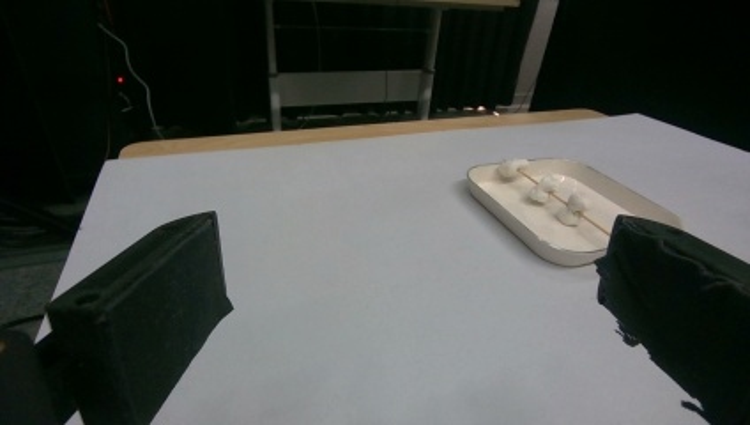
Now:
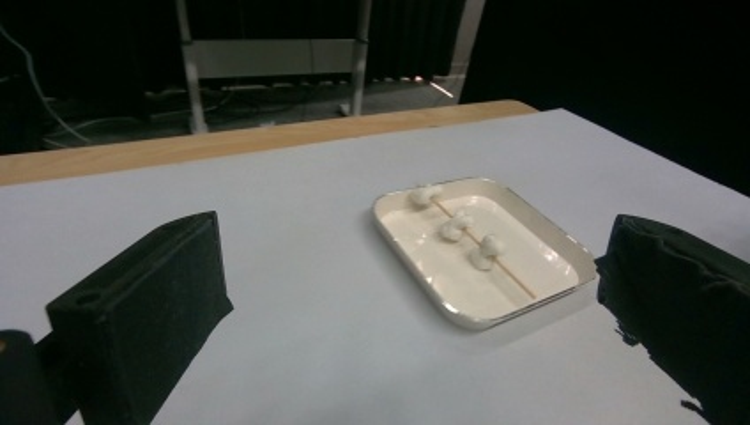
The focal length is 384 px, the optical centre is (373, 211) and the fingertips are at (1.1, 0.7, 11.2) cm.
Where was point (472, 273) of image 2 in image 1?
[561, 227]
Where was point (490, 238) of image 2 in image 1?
[577, 195]
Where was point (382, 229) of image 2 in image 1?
[478, 191]
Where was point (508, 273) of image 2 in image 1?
[596, 226]
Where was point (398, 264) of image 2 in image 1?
[493, 219]
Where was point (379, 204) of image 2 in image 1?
[472, 172]
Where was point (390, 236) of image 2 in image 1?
[486, 195]
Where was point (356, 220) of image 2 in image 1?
[451, 188]
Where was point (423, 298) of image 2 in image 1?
[518, 242]
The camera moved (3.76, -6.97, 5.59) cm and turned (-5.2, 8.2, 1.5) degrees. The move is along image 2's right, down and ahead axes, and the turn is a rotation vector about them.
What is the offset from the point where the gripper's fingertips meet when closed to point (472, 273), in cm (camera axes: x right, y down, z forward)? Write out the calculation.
Match in image 1: (561, 227)
Lens distortion: small
With the camera's turn undone = (561, 227) rotated by (5.2, -8.2, -1.5) degrees = (497, 188)
Parallax in y = 188 − 273 = -85 px
Pixels from centre = 188 − 211 = -23 px
Depth = (focal length × move down − pixels from centre × move ahead) ÷ parallax = (384 × (-6.97) − (-23) × 5.59) ÷ (-85) = (-2676.48 − (-128.57)) ÷ (-85) = -2547.91 ÷ (-85) = 30.0 cm
Right of the camera = (x − centre x) × depth ÷ focal length = (472 − 373) × 30.0 ÷ 384 = 7.7 cm
Down from the camera = (y − centre y) × depth ÷ focal length = (273 − 211) × 30.0 ÷ 384 = 4.8 cm
From the fingertips = (right, down, depth) − fingertips = (7.7, 4.8, 30.0) − (1.1, 0.7, 11.2) = (6.6, 4.1, 18.8) cm
Between the fingers? no
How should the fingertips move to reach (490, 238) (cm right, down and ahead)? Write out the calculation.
Match in image 1: (577, 195)
Lens distortion: small
With the camera's turn undone = (577, 195) rotated by (5.2, -8.2, -1.5) degrees = (512, 158)
Parallax in y = 158 − 238 = -80 px
Pixels from centre = 158 − 211 = -53 px
Depth = (focal length × move down − pixels from centre × move ahead) ÷ parallax = (384 × (-6.97) − (-53) × 5.59) ÷ (-80) = (-2676.48 − (-296.27)) ÷ (-80) = -2380.21 ÷ (-80) = 29.8 cm
Right of the camera ≈ 9.2 cm
Down from the camera ≈ 2.0 cm
From the fingertips = (right, down, depth) − fingertips = (9.2, 2.0, 29.8) − (1.1, 0.7, 11.2) = (8.1, 1.3, 18.6) cm
Between the fingers? no
